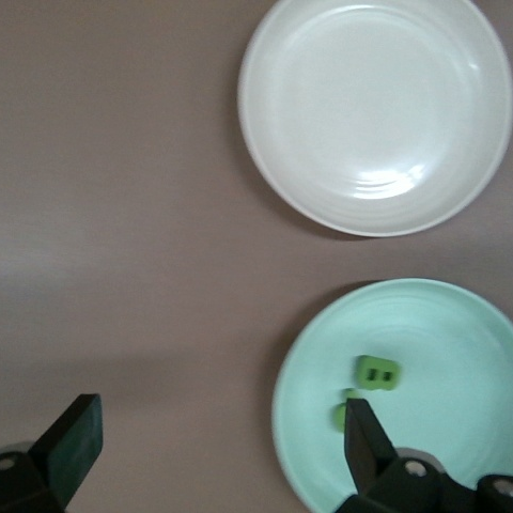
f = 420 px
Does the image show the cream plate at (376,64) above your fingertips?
Yes.
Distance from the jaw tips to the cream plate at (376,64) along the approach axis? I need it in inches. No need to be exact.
7 inches.
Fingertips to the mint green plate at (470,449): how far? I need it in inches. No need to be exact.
10 inches.
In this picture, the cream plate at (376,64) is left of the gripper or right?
Right.
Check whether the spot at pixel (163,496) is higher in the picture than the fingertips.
No.
